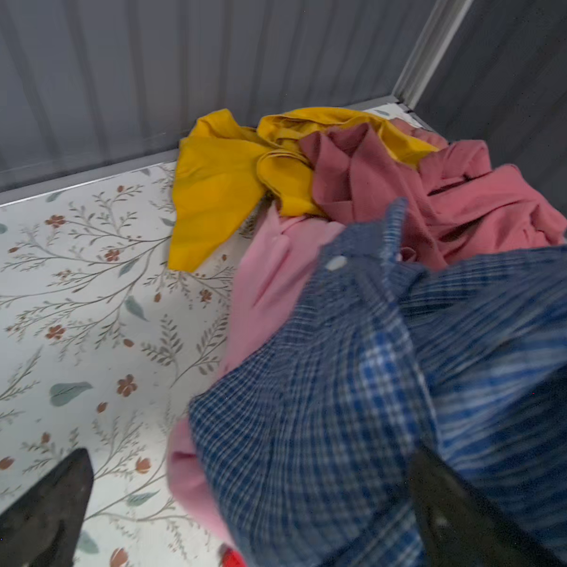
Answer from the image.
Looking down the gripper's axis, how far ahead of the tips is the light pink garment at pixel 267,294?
6.3 inches

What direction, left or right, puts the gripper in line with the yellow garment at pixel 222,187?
left

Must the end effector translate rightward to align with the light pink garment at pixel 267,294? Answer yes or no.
yes

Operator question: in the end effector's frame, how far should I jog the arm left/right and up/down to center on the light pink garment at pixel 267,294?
0.7 inches right; 1.3 inches down

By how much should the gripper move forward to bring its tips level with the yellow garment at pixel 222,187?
12.5 inches

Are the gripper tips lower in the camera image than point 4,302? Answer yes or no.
yes

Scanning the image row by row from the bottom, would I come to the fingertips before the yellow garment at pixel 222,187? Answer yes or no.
yes

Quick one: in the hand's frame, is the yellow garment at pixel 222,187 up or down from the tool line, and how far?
0.6 inches up

